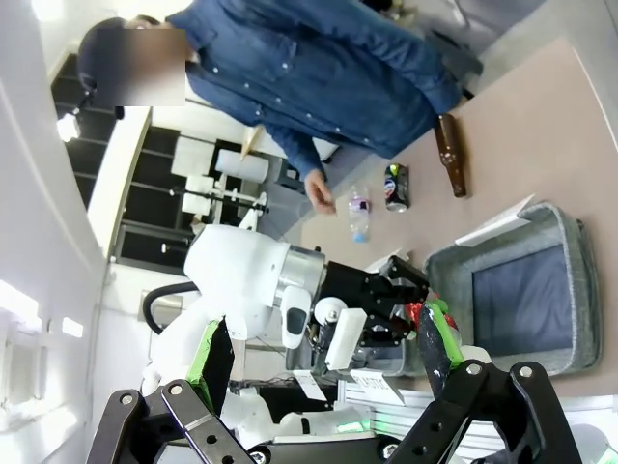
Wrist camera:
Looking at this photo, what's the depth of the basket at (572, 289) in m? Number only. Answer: 0.33
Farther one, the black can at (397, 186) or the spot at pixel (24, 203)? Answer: spot at pixel (24, 203)
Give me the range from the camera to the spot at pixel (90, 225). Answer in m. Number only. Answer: 3.92
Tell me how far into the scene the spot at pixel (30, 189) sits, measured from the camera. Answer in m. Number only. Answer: 2.05
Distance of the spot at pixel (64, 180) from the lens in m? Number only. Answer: 2.74
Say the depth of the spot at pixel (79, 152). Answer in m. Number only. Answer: 5.28
